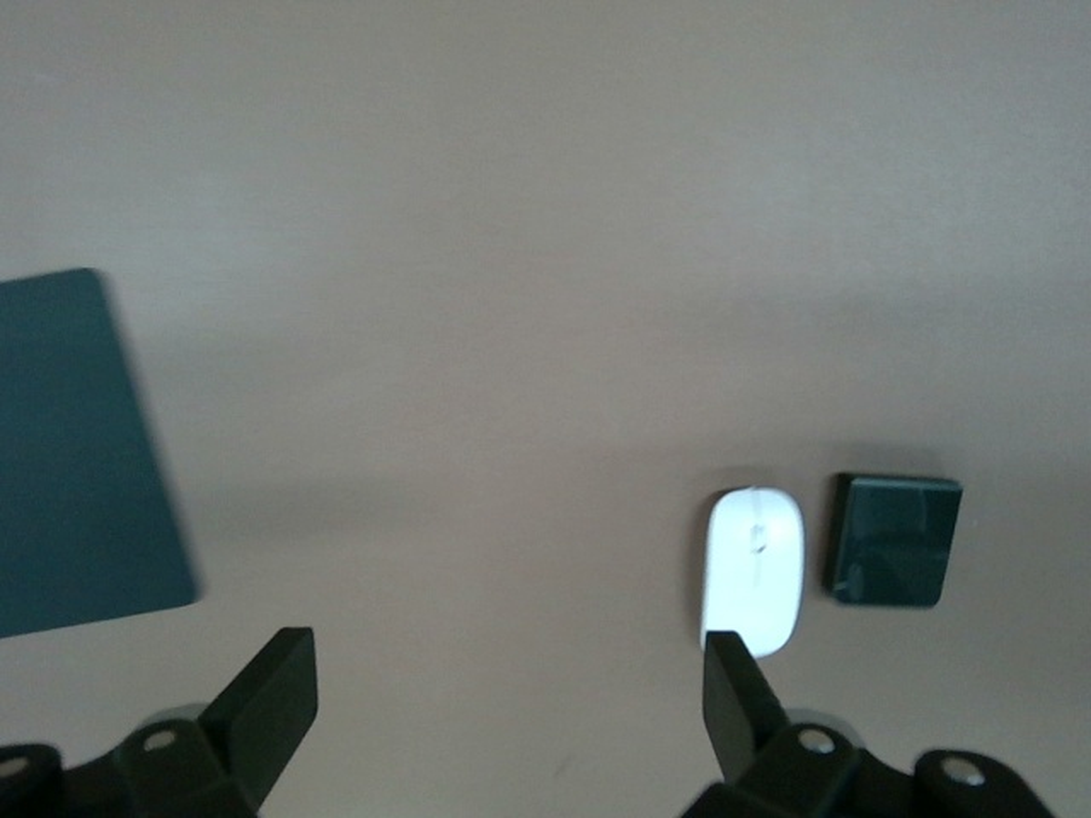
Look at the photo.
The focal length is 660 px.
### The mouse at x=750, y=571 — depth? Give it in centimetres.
39.1 cm

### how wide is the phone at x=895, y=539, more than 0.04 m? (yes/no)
yes

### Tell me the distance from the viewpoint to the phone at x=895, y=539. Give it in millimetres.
405 mm

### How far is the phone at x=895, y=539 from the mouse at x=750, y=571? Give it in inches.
3.8 in

